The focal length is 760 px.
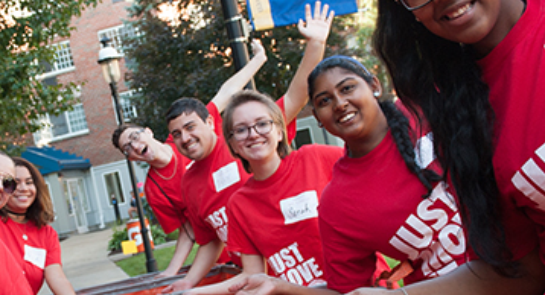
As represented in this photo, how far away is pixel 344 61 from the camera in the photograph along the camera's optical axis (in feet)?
12.4

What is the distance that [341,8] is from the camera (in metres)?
5.95

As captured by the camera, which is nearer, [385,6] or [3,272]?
[385,6]

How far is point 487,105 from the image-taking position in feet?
7.27

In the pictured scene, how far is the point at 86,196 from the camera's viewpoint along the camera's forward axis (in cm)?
3719

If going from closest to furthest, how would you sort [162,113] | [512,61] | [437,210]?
[512,61], [437,210], [162,113]

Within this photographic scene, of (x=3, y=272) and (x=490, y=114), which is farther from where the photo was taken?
(x=3, y=272)

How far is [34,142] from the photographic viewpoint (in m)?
35.1

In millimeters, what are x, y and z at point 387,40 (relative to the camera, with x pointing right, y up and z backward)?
(368, 350, -2505)

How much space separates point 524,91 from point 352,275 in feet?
4.70

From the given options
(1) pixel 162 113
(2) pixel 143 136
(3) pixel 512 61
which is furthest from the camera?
(1) pixel 162 113

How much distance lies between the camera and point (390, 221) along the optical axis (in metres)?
3.21

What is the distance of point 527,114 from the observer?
211 centimetres

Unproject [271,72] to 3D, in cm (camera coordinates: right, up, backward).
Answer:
(-4, 190, -1914)

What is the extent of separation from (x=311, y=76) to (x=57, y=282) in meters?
2.90

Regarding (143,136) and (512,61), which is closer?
(512,61)

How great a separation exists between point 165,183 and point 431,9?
16.4 feet

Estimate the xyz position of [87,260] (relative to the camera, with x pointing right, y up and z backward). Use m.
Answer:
(-4.84, -2.97, -19.72)

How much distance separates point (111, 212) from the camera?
37407 millimetres

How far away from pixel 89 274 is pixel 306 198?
11.8 meters

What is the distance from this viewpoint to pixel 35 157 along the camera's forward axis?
30.6 m

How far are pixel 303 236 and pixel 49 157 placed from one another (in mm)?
28051

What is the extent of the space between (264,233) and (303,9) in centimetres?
206
